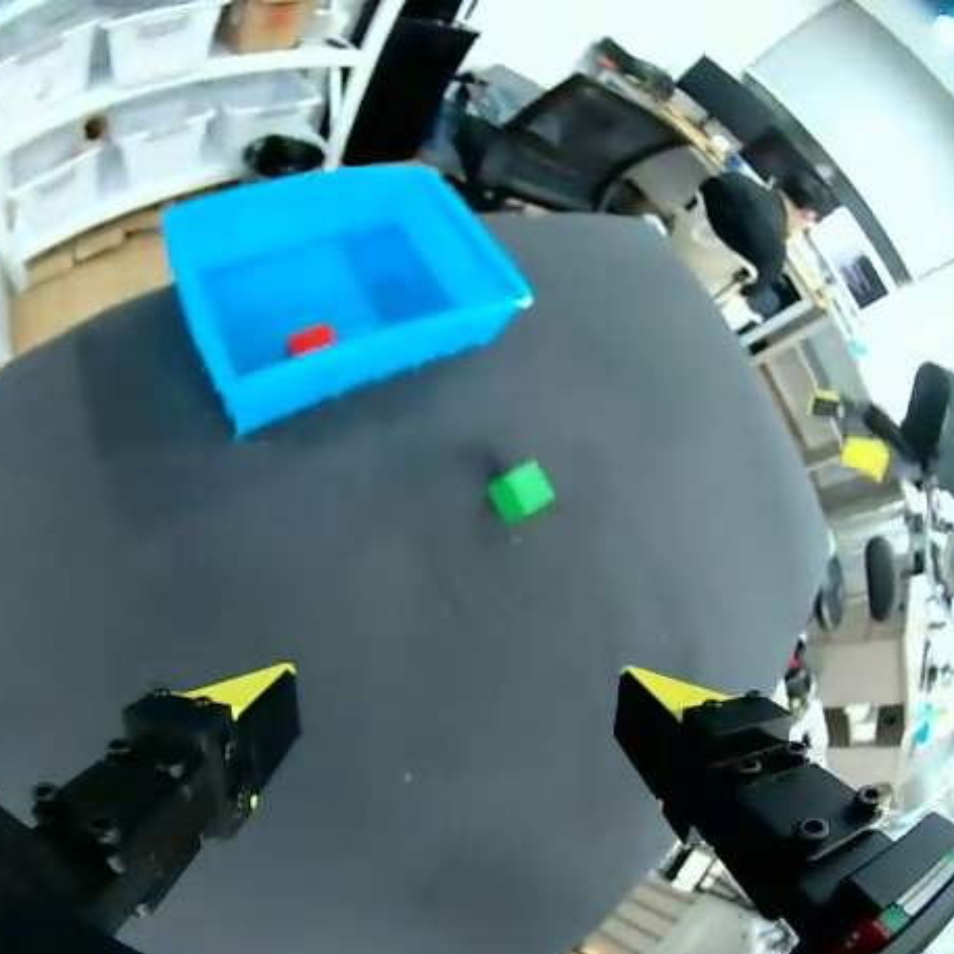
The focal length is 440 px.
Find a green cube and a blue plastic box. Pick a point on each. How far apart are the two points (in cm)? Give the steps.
Green cube: at (520, 491), depth ≈ 30.1 cm
Blue plastic box: at (378, 362), depth ≈ 27.6 cm
Gap in the image plane ≈ 12.7 cm
Depth gap = 30.1 - 27.6 = 2.5 cm
Total distance = √(gap in the image plane² + depth gap²) = √(12.7² + 2.5²) = 12.9 cm
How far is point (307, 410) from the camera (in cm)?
28.0
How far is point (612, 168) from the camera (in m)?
0.967
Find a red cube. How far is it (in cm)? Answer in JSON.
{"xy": [309, 341], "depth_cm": 26.1}
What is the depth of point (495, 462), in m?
0.332
